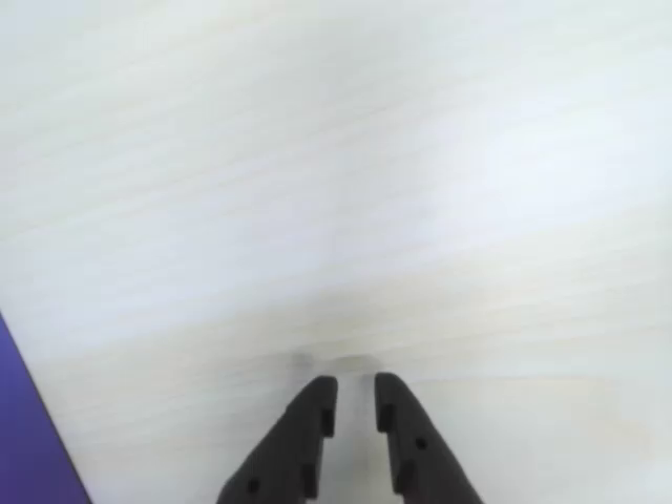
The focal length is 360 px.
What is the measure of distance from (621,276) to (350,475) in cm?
11.2

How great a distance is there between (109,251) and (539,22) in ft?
0.58

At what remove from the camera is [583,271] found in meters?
0.12

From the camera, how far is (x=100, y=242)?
147 mm

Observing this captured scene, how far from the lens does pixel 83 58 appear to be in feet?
0.48

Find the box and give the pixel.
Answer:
(26, 442)

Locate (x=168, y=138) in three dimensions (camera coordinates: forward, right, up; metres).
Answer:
(0.141, -0.053, 0.053)

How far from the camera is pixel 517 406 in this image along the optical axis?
0.12m

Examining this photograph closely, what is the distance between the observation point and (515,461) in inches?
4.75

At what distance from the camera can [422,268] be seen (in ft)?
0.41

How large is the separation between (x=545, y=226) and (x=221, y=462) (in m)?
0.14

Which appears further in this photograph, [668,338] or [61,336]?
[61,336]

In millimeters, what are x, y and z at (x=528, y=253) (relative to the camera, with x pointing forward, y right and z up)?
(123, 74, 7)

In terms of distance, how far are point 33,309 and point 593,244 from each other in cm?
21.1

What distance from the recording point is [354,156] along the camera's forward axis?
13.1 centimetres

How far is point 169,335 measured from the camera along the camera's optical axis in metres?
0.14
